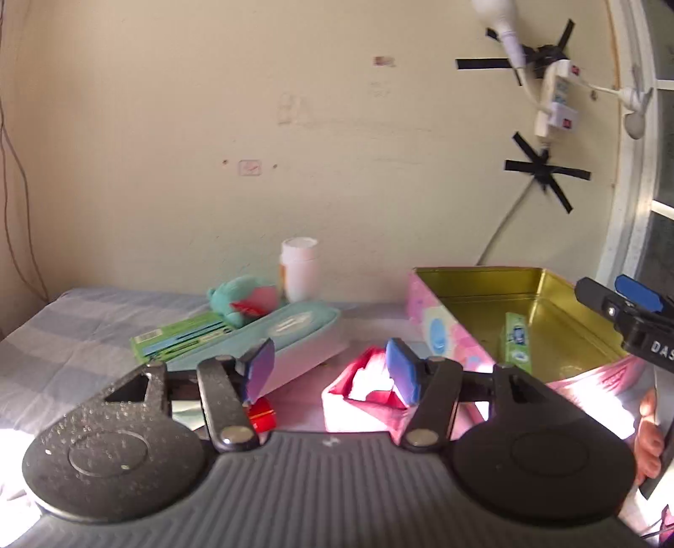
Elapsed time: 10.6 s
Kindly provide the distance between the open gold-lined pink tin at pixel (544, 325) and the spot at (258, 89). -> Approximately 593 mm.
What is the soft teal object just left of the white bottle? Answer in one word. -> Plush
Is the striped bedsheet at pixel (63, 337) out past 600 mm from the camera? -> No
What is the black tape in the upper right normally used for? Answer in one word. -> Sticking
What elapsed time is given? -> 10.6 s
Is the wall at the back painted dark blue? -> No, it's cream.
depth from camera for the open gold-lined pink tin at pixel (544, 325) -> Depth: 448 mm.
